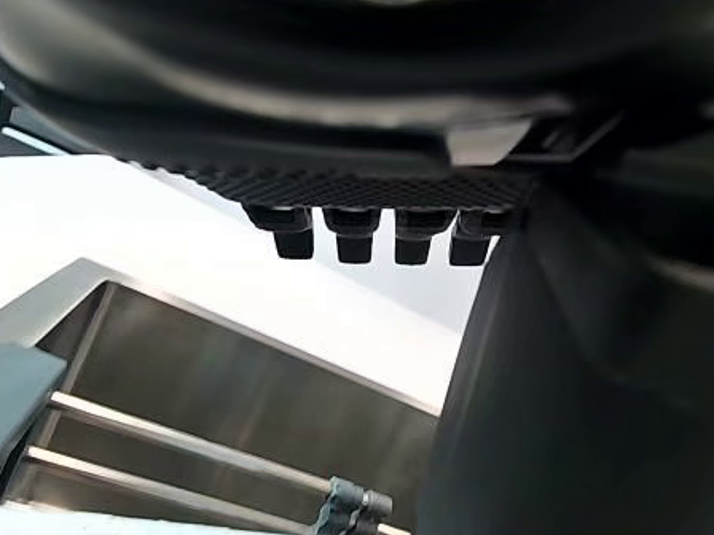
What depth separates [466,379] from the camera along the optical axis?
6.7 cm

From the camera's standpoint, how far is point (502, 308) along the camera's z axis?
60 mm

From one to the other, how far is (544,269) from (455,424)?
2.8cm

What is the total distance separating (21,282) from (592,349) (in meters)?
0.389

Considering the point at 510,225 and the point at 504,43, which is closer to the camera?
the point at 504,43

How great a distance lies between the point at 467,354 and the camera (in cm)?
6.9

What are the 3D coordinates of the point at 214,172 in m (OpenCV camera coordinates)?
(-0.019, -0.013, 0.066)

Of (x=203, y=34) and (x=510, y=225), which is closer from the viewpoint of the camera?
(x=203, y=34)

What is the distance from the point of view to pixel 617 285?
46 millimetres

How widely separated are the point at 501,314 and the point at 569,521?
0.024 m

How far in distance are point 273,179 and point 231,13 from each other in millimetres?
26

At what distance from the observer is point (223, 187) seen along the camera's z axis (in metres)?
0.073

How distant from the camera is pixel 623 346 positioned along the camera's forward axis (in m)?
0.046

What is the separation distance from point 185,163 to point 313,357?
38.4 centimetres

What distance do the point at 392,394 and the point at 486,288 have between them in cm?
40.8

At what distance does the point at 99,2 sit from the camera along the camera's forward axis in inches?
1.76

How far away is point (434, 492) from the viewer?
72mm

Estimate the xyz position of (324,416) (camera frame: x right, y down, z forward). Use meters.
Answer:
(-0.030, 0.137, 0.430)

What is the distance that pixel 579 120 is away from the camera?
5.0cm

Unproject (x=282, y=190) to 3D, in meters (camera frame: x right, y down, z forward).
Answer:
(-0.011, -0.012, 0.075)
